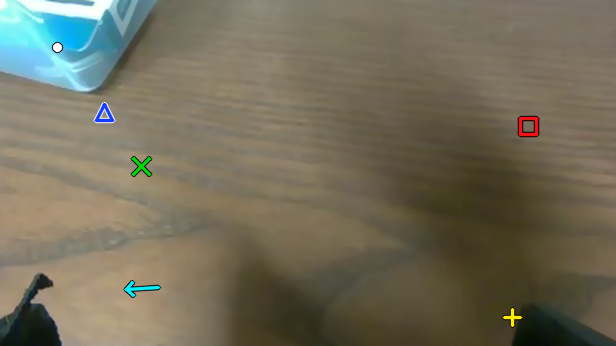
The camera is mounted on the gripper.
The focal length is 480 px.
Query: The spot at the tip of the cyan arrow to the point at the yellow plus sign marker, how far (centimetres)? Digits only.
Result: 14.5
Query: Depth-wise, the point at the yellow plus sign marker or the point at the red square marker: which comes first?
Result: point at the yellow plus sign marker
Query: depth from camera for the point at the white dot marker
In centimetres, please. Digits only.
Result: 19.5
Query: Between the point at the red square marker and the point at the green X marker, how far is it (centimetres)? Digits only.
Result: 17.2
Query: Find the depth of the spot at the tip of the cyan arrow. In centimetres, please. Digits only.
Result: 17.9
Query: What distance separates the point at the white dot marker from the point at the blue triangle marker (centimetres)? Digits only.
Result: 3.4
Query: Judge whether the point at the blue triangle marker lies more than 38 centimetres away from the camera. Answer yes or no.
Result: No
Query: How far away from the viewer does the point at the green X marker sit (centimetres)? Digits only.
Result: 20.3
